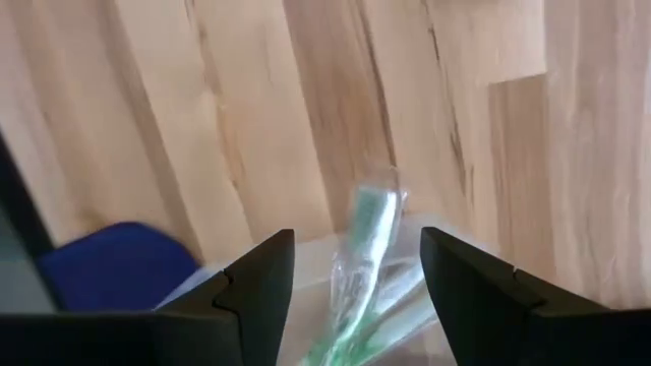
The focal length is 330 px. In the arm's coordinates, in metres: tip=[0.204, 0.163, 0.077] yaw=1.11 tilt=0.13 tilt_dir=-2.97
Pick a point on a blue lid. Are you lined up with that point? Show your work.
Blue lid: at (112, 266)
Spot straight below the gripper: (361, 174)
Offset right in the picture ~ -0.159 m
Offset up in the picture ~ -0.060 m
Picture right, in the arm's axes = (cos(yaw), sin(yaw)) = (cos(1.11), sin(1.11)) = (0.445, 0.896)
Picture up, in the arm's axes = (-sin(yaw), cos(yaw)) = (-0.896, 0.445)
Move = offset right * picture right + offset up * picture up = -0.159 * (0.445, 0.896) + (-0.060) * (-0.896, 0.445) = (-0.017, -0.169) m
New position = tip + move = (0.204, 0.163) + (-0.017, -0.169) = (0.187, -0.006) m
Length of the move = sqrt((-0.017)**2 + (-0.169)**2) = 0.170 m
Lined up (within 0.02 m)? 0.170 >= 0.02, so no
